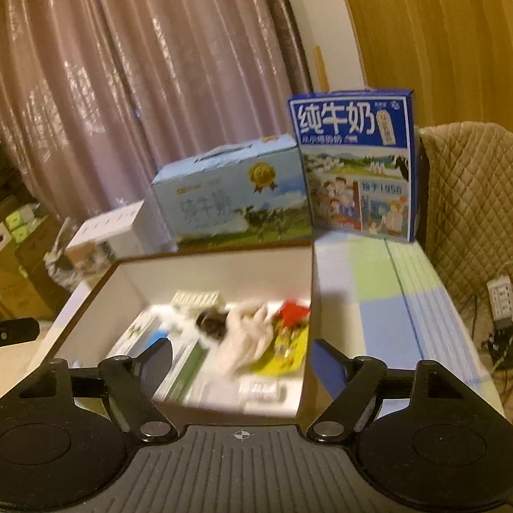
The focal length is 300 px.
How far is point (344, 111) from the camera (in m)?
0.423
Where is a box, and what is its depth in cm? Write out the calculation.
Location: (234, 195)
Edges: (162, 209), (305, 183)
Span in the image = √((305 − 162)² + (209 − 183)²) = 145 px
True span ≈ 27.1 cm
Depth = focal length × true span ÷ span in the image = 300 × 27.1 ÷ 145 = 56.1 cm
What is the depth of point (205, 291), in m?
0.496
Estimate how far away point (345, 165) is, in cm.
48.9
